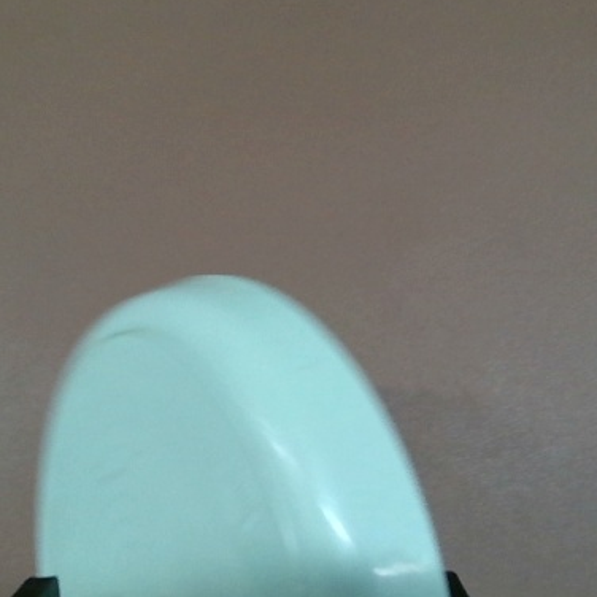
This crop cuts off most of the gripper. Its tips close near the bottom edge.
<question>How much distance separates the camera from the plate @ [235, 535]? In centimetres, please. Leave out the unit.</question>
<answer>14.0</answer>
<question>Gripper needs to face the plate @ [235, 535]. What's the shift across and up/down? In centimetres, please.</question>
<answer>left by 0.1, then up by 2.2</answer>
